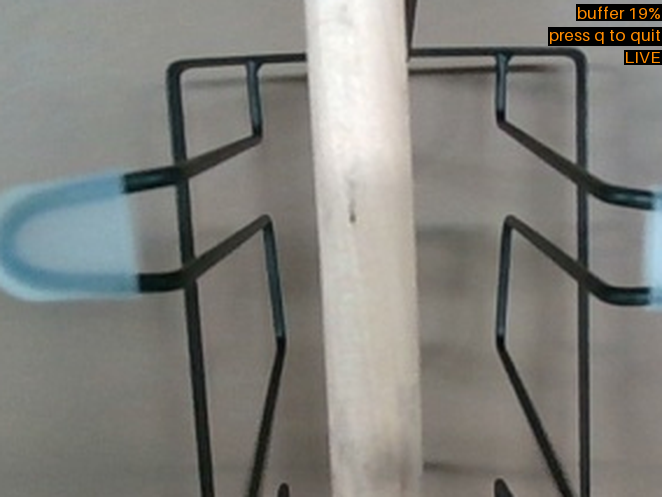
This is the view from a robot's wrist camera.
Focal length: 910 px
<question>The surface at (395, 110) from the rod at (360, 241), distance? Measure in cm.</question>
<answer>2.0 centimeters</answer>
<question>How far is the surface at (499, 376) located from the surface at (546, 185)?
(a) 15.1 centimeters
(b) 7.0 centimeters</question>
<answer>(b)</answer>
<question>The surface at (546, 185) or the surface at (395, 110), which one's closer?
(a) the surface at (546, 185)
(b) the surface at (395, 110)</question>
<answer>(b)</answer>
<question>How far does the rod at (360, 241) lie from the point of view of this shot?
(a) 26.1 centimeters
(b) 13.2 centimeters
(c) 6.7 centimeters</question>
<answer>(b)</answer>
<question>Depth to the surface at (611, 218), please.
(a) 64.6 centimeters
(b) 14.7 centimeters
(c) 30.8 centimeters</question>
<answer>(c)</answer>
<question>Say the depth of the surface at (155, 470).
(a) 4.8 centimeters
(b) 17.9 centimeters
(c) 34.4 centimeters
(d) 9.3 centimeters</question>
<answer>(c)</answer>
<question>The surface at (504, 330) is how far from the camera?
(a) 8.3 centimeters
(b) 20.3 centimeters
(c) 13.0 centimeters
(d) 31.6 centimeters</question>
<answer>(d)</answer>
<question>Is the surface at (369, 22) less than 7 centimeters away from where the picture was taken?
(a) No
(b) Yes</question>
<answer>(a)</answer>
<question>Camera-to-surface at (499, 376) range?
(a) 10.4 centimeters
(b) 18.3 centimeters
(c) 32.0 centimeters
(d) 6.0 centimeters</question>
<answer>(c)</answer>
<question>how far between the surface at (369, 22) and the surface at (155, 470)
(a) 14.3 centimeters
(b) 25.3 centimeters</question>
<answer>(b)</answer>
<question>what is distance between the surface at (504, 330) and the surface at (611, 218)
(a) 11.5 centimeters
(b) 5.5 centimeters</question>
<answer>(b)</answer>
